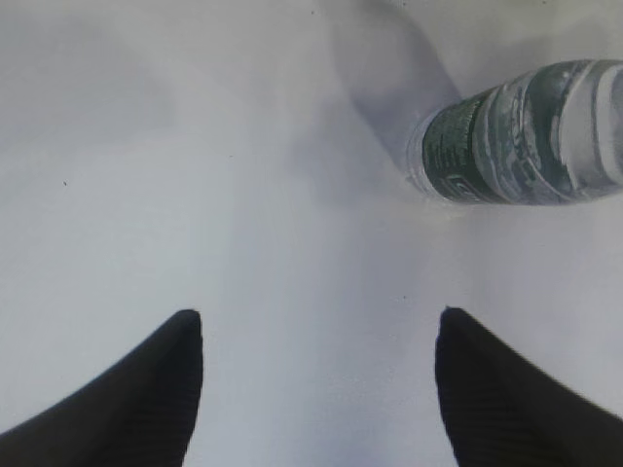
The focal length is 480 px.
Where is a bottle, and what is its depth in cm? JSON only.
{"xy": [537, 140], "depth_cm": 18.0}
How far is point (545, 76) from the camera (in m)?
0.185
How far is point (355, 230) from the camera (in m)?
0.283
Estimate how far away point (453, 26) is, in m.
0.290
